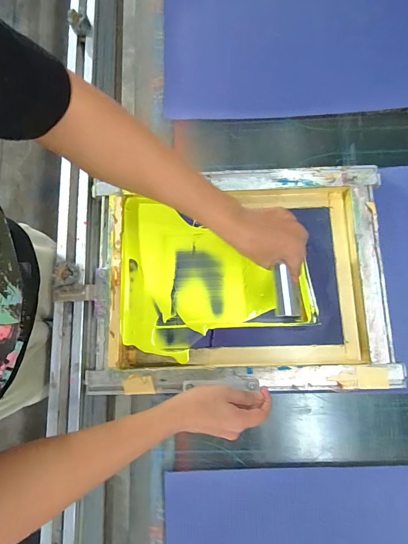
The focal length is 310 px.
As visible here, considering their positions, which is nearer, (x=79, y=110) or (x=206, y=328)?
(x=79, y=110)

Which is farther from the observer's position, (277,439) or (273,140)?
(273,140)

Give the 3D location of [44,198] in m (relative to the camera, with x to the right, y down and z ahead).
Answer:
(-0.821, -0.378, 1.605)

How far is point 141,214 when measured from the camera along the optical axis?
570 mm

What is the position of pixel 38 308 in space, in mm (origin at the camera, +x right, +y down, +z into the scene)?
(-294, 64, 548)

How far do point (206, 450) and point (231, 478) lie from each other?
0.06 meters

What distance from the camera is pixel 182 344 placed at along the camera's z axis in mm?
533

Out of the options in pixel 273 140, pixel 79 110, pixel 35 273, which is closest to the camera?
pixel 79 110

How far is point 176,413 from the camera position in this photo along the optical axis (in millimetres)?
401

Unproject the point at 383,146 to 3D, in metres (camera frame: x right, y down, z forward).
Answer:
(0.333, -0.234, 0.589)

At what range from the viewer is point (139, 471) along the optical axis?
0.51 metres

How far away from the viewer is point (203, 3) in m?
0.70

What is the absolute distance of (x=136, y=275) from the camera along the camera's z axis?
1.833ft

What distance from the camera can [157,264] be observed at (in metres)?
0.56

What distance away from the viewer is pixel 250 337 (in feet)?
1.75

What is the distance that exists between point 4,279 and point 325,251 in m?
0.48

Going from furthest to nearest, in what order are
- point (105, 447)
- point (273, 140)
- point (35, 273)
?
point (273, 140) → point (35, 273) → point (105, 447)

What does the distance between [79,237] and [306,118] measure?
0.48m

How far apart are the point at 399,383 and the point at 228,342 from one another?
273mm

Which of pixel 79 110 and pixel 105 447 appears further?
pixel 105 447

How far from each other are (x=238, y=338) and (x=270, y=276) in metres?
0.12

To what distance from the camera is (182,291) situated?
0.55 meters

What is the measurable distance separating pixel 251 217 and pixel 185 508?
0.47m
